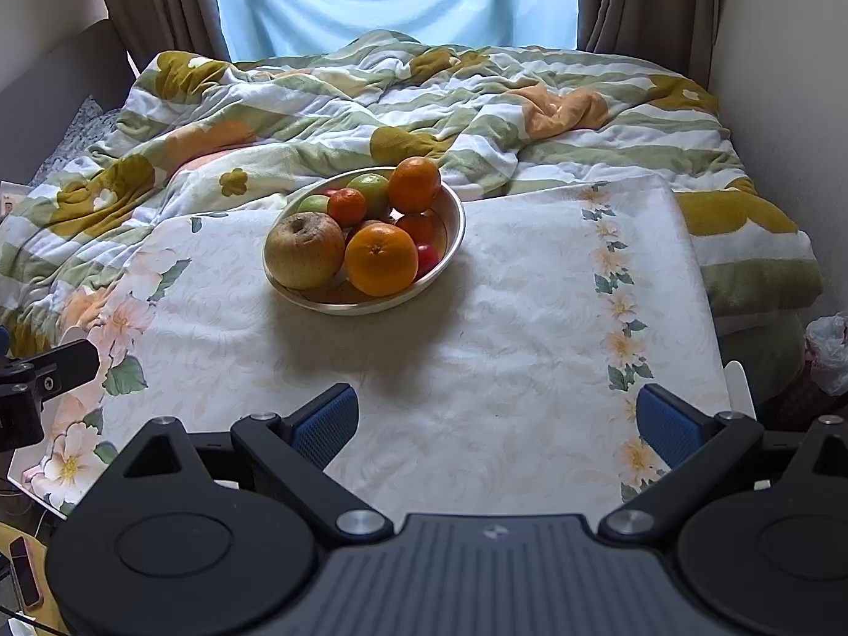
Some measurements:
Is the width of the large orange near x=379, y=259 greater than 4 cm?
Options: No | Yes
Yes
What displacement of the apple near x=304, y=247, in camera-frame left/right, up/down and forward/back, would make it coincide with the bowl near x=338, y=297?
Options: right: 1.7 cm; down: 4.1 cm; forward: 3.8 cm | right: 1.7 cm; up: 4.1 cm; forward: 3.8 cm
right: 1.7 cm; down: 4.1 cm; forward: 3.8 cm
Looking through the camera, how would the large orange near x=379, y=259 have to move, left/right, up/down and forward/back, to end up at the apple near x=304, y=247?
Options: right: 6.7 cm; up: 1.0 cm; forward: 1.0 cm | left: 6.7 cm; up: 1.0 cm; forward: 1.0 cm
left: 6.7 cm; up: 1.0 cm; forward: 1.0 cm
